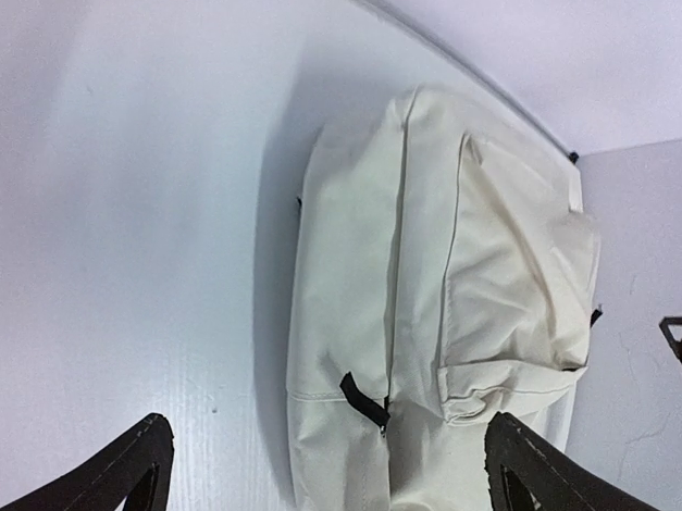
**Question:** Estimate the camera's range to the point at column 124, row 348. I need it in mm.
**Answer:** around 191 millimeters

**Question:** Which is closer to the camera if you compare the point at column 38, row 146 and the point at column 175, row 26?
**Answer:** the point at column 38, row 146

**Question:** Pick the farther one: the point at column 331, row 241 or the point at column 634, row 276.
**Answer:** the point at column 634, row 276

